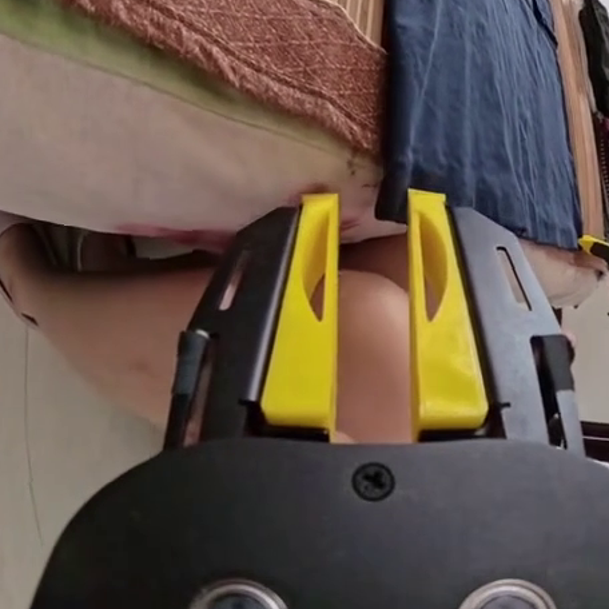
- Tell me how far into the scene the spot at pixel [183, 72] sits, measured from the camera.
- I'd estimate 0.165 m.
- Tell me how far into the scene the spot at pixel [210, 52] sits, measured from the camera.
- I'd estimate 0.158 m.
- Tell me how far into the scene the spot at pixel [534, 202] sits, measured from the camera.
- I'd estimate 0.508 m.
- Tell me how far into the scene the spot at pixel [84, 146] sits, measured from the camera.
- I'd estimate 0.172 m.
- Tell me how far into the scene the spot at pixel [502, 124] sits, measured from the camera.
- I'd estimate 0.375 m.
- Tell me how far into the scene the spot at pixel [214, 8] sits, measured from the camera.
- I'd estimate 0.154 m.
